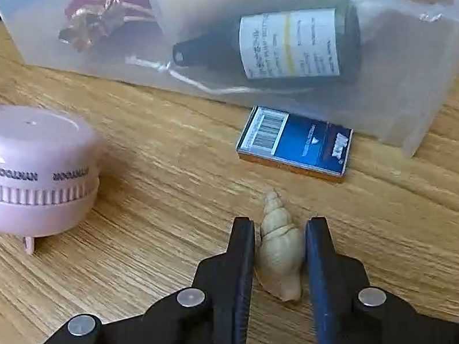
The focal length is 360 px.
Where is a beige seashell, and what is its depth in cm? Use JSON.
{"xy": [279, 257], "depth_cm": 11.6}
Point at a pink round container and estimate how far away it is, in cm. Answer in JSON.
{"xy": [27, 171], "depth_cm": 9.2}
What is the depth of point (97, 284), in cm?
11.9
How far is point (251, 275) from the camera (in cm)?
9.7
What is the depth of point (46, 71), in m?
0.20
